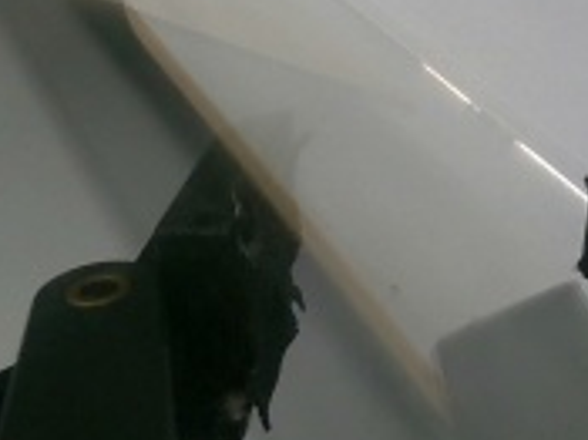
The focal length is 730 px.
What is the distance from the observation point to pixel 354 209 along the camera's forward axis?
0.19 m

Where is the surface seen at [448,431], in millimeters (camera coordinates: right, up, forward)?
(33, -44, 155)

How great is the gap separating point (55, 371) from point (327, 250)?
0.13 m

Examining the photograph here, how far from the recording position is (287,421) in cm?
16.2

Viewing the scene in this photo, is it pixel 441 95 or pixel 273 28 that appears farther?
pixel 273 28

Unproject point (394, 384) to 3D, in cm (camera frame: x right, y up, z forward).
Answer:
(2.3, -3.6, 16.3)

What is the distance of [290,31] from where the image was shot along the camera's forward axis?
24.1 centimetres

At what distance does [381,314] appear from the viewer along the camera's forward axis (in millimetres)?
174

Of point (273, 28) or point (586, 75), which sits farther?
point (273, 28)

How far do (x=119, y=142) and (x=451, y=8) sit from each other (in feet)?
0.38

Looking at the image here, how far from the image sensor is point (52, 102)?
0.778 ft

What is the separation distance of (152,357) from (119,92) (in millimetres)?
183

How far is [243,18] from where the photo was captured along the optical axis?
0.25 meters

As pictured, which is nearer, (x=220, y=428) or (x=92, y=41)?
(x=220, y=428)

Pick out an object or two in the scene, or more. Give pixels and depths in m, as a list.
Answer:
- sheet (327, 156): 0.205 m

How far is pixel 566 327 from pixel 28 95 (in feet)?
0.58

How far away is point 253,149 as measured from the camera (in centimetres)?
21.1

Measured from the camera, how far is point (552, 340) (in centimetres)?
16.2
